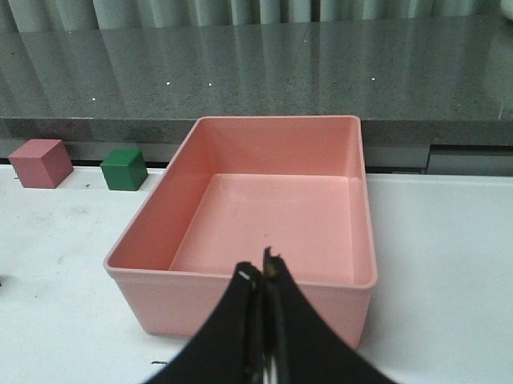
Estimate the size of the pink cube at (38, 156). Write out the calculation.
Real size ≈ 9.0 cm
Endpoints: (31, 140), (51, 187)
Size in the image = √((51 - 31)² + (187 - 140)²) = 51 px
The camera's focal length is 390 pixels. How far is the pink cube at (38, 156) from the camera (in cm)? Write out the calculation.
Distance = focal length · real size / size in the image = 390 · 9.0 / 51 = 68.8 cm
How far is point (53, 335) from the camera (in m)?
0.421
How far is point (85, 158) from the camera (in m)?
0.708
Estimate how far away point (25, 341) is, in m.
0.416
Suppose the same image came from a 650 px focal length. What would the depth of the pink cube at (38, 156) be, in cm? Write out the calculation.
Distance = focal length · real size / size in the image = 650 · 9.0 / 51 = 114.7 cm
